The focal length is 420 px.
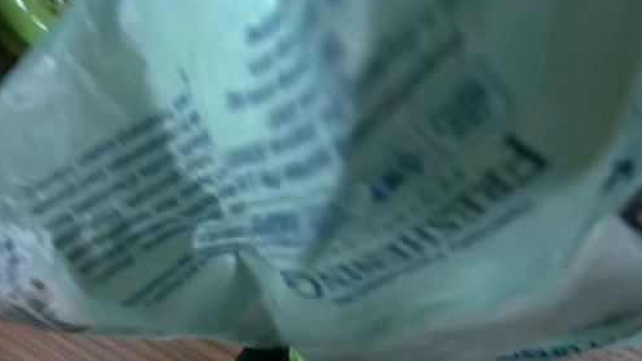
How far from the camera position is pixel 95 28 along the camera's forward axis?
0.054 metres

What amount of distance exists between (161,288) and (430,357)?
1.76 inches

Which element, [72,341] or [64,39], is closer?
[64,39]

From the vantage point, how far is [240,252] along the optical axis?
62 millimetres

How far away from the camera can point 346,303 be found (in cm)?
6.1

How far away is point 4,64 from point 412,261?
0.098m

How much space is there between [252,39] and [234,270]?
3.5 cm

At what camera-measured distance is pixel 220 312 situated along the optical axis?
0.069 metres

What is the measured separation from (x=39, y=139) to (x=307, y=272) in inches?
1.70

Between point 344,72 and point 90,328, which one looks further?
point 90,328

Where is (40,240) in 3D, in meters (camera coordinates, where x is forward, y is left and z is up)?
(0.064, 0.044, -0.009)

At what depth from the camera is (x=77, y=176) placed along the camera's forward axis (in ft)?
0.199

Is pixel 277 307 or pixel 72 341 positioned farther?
pixel 72 341

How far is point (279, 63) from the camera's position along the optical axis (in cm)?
4.8

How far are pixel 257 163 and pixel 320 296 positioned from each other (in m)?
0.022

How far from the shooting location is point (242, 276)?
6.5cm

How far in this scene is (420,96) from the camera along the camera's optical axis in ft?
0.156

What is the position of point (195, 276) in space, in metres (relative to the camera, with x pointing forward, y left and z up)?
(0.067, 0.020, -0.015)

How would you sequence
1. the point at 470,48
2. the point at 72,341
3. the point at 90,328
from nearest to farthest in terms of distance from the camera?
the point at 470,48
the point at 90,328
the point at 72,341

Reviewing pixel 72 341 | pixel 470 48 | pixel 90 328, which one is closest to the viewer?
pixel 470 48

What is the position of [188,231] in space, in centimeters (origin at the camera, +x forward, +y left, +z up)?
(6.3, 2.0, -0.8)

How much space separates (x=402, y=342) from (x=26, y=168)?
2.44 inches

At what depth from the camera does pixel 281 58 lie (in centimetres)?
4.8
